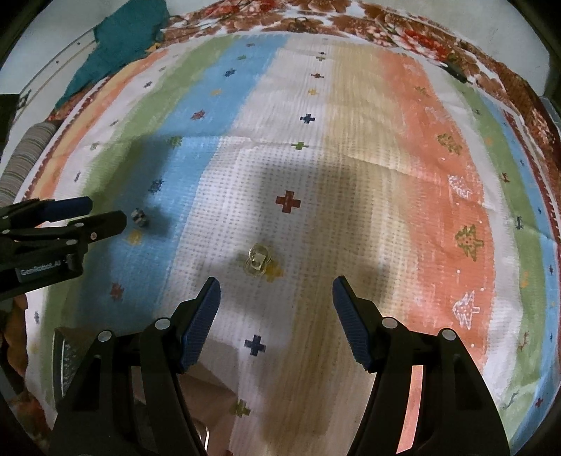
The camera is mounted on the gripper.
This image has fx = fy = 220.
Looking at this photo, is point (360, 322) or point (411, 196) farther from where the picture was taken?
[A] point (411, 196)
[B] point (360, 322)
[A] point (411, 196)
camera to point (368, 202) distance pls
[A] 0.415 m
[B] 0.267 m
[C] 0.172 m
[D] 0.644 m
[C] 0.172 m
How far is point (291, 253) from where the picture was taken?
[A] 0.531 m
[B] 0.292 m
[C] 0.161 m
[C] 0.161 m
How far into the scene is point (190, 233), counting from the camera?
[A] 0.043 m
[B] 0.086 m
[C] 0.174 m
[C] 0.174 m
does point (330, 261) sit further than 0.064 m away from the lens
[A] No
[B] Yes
[B] Yes
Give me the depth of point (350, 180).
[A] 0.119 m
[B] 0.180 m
[B] 0.180 m
